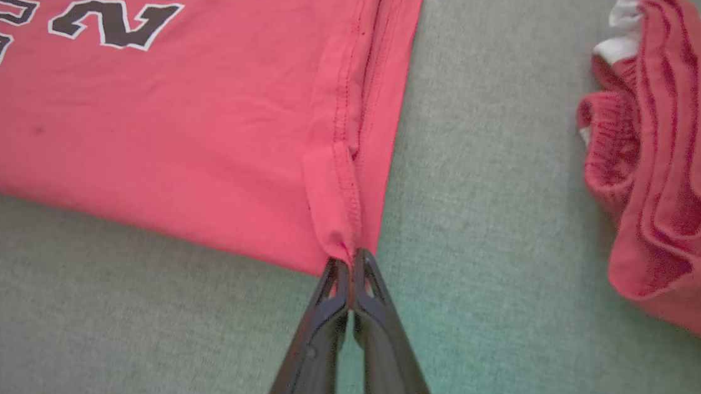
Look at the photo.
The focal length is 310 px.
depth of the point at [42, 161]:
15 cm
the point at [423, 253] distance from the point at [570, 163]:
9 cm
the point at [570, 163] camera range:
16 cm
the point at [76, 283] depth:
16 cm
